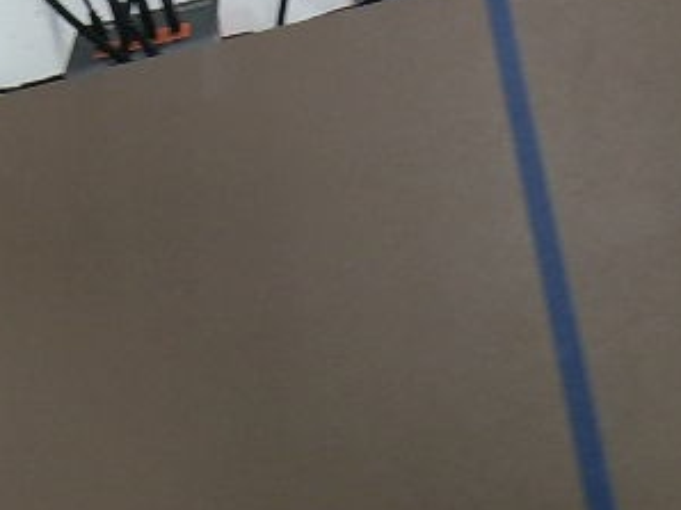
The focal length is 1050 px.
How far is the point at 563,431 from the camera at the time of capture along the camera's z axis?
1.331 ft

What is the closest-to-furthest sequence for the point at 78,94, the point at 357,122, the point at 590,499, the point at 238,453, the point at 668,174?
the point at 590,499, the point at 238,453, the point at 668,174, the point at 357,122, the point at 78,94

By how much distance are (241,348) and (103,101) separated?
0.152 meters

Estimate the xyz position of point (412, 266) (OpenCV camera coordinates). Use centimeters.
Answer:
(3.0, 0.5, 44.5)

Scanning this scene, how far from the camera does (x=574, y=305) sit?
428 mm

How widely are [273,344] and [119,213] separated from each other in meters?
0.101

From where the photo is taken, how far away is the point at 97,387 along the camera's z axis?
1.451 ft

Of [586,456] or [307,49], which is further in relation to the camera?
[307,49]

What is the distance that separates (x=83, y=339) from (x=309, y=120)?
0.143 m

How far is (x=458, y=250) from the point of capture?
17.55 inches

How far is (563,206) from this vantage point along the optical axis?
1.469ft

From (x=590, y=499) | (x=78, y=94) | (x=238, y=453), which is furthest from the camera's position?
(x=78, y=94)

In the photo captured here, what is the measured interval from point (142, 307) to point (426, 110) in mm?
153

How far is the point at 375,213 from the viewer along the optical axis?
459 mm

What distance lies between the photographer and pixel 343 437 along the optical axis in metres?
0.417

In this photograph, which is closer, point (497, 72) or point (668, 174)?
point (668, 174)

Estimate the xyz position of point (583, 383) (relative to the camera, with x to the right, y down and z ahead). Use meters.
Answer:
(0.093, 0.049, 0.413)

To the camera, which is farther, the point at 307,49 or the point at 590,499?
the point at 307,49

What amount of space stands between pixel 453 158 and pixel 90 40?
261 mm

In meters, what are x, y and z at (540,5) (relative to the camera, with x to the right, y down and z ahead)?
(0.089, -0.112, 0.494)

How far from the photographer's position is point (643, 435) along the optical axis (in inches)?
15.77

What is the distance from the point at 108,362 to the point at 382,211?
135 millimetres

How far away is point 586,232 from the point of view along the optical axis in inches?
17.36
